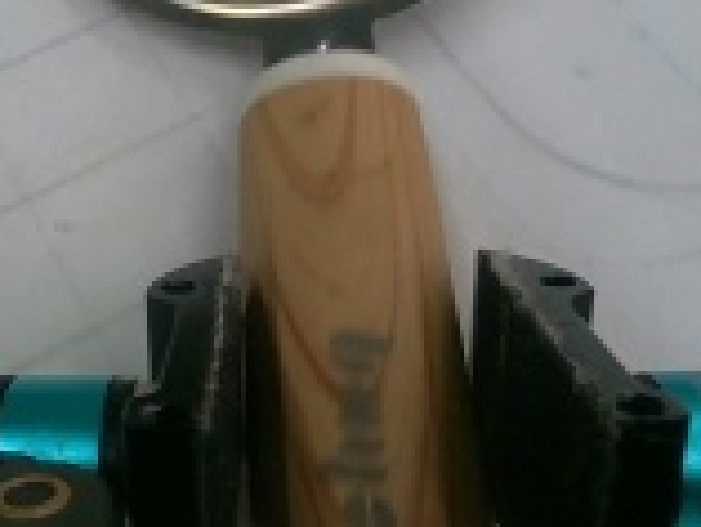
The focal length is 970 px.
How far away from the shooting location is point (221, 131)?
121 mm

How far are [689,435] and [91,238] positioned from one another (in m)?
0.07

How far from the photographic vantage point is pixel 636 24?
0.432 ft

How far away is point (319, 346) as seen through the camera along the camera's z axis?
85mm

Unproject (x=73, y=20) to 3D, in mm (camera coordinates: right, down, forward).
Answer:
(-37, -32, 127)

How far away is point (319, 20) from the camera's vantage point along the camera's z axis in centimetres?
12.1

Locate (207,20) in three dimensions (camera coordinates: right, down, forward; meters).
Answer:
(-0.019, -0.031, 0.125)

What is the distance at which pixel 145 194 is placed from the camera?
11.7cm

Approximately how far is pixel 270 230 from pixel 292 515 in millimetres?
27

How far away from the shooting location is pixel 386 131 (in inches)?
3.79

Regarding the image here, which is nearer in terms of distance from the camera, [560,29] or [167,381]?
[167,381]

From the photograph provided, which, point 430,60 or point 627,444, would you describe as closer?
point 627,444

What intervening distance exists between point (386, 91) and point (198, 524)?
5.2cm

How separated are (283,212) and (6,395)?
31mm

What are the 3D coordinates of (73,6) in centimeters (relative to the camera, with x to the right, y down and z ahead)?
(-3.7, -3.4, 12.8)

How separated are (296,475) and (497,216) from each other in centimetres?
5.0

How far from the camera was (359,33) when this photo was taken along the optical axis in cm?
12.3

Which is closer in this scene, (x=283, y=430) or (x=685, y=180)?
(x=283, y=430)

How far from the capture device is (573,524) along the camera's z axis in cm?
7.2

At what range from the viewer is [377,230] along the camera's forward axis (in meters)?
0.09
